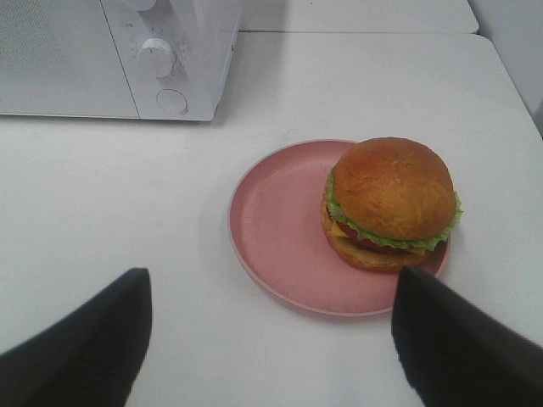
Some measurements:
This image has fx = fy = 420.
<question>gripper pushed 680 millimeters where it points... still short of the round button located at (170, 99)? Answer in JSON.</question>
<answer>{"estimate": false}</answer>
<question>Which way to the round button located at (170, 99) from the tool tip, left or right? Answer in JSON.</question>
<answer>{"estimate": "left"}</answer>
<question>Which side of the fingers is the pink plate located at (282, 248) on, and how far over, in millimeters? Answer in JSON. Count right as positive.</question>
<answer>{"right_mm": 16}</answer>
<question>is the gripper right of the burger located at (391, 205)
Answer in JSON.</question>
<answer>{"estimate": false}</answer>
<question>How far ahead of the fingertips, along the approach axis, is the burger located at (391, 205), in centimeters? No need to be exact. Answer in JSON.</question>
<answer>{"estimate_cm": 21}</answer>
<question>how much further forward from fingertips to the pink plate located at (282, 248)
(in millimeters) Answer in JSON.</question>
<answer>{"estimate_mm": 265}</answer>
